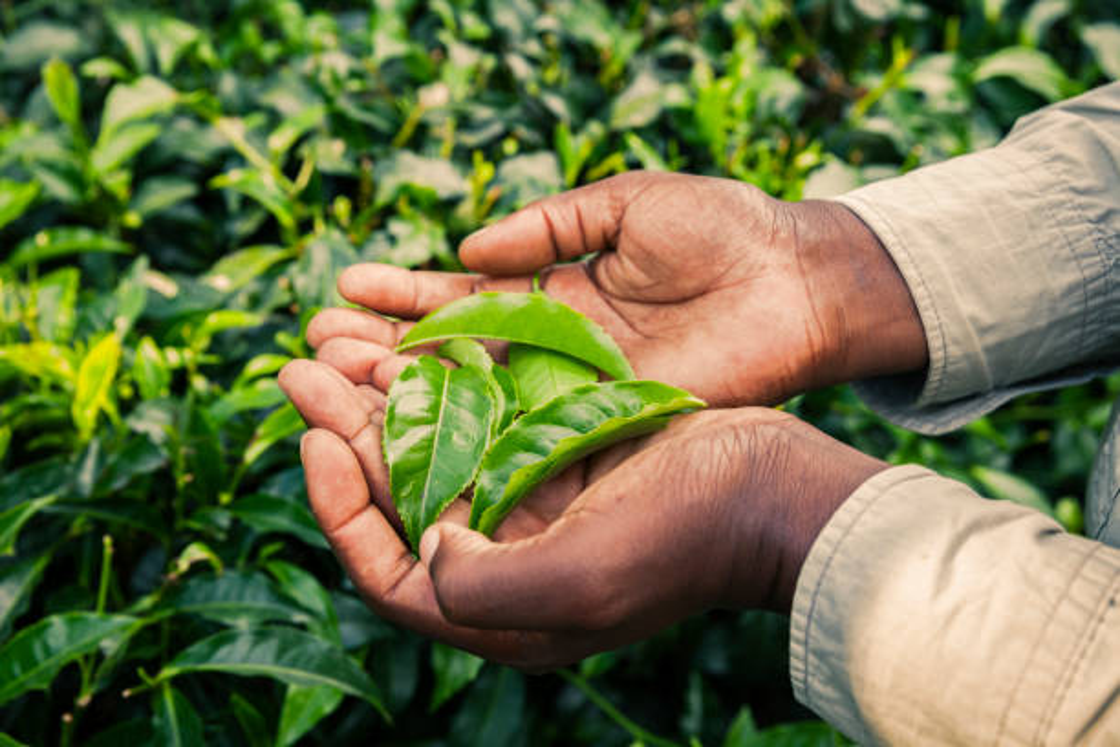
what is distance of the green tea leaf near (522,328) to the camera roughly 32.0 cm
Is the handful of tea leaves's width under 5 cm? Write 1 for yes and 0 for no. 0
